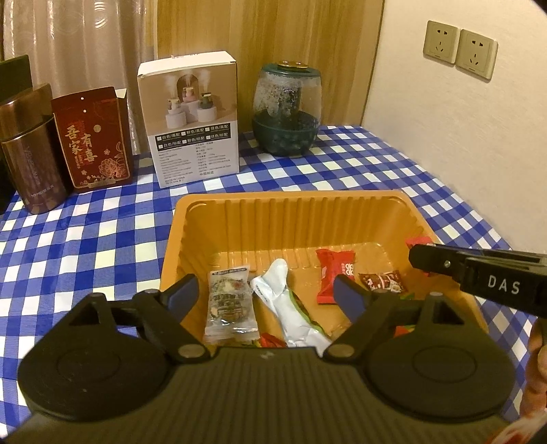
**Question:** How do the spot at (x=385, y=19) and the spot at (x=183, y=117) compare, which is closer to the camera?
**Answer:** the spot at (x=183, y=117)

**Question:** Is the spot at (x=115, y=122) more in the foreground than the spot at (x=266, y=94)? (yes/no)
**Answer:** yes

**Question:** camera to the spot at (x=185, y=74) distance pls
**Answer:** 27.9 cm

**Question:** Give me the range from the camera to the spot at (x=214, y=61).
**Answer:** 29.0 cm

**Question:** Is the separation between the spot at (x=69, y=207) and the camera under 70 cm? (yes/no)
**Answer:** yes

